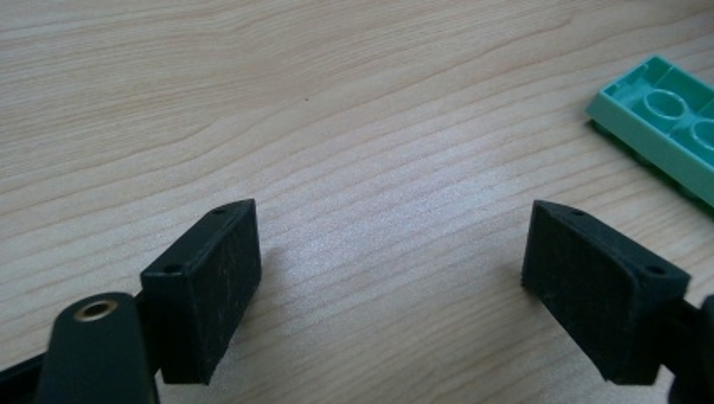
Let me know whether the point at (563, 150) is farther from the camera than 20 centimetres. no
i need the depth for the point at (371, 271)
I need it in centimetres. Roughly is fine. 10 centimetres
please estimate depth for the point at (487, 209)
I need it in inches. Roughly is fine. 4 inches
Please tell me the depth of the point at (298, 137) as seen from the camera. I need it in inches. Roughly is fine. 5 inches
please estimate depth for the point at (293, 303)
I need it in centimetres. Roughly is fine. 10 centimetres
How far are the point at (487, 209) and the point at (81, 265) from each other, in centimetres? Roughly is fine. 12 centimetres
